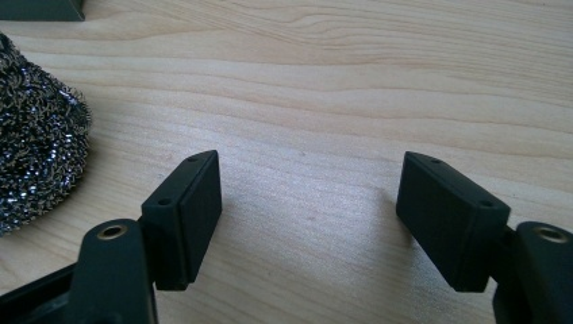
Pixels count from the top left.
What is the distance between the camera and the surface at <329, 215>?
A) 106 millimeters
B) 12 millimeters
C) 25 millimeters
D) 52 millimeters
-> A)
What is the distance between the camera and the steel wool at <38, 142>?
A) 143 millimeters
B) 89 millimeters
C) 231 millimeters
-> B)
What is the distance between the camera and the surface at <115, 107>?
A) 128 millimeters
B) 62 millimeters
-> A)
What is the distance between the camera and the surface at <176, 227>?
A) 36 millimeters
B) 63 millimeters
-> B)
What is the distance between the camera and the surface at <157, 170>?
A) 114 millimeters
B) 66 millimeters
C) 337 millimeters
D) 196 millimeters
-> A)
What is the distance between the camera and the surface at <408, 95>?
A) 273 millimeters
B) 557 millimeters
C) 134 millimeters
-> C)
